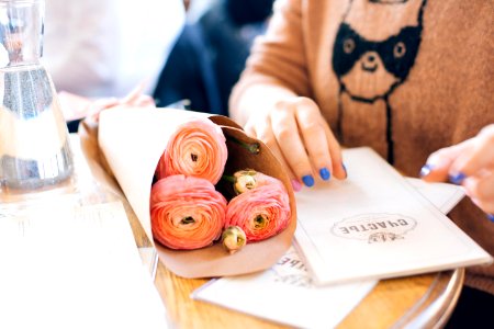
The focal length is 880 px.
Distance of the white paper menu located at x=375, y=227 relative to the paper wrapped bouquet located at x=200, y=188 in cm? Round it.
Answer:
Approximately 16 centimeters.
Estimate depth: the white paper menu located at x=375, y=227. (Unit: cm) Round it.
Answer:
The white paper menu located at x=375, y=227 sits about 77 centimeters away.
Check which of the point at x=344, y=98 and the pink ranunculus flower located at x=187, y=212 is farther from the camera.
Answer:
Looks like the point at x=344, y=98.
Estimate the distance between the camera and the paper wrapped bouquet located at x=200, y=188. (Unit: cm) Round it.
Answer:
It's 74 centimeters away.
How far off is the point at x=288, y=125 from whoever took this picture in cm? Round it.
Answer:
87 centimeters from the camera.
Is the point at x=255, y=254 nearer to the camera than the point at x=32, y=195, or the other way round?
Answer:
The point at x=255, y=254 is closer to the camera.
